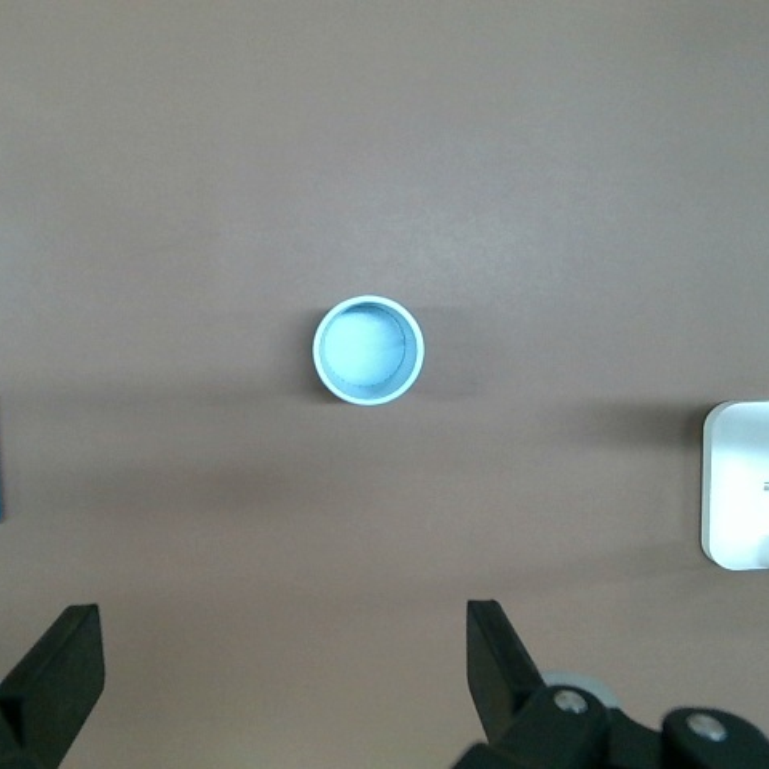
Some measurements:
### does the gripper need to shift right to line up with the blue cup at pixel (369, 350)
Yes.

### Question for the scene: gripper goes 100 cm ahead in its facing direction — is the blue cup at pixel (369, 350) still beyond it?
No.

